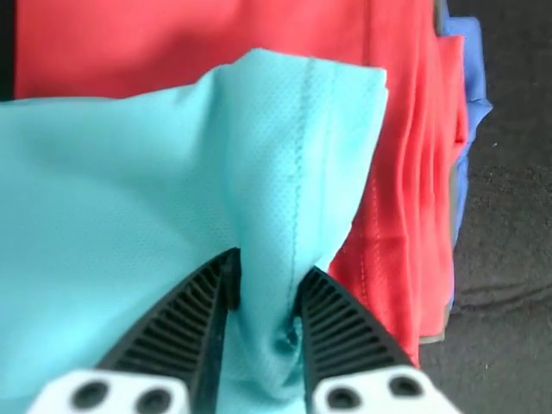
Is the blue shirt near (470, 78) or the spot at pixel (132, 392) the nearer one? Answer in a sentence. The spot at pixel (132, 392) is nearer.
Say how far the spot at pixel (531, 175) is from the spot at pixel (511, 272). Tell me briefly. Roughly 57mm in a straight line.
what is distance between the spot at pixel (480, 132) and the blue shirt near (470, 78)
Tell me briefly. About 30mm.
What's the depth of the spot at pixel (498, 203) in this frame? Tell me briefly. Depth: 224mm.
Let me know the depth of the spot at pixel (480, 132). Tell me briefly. Approximately 220mm.
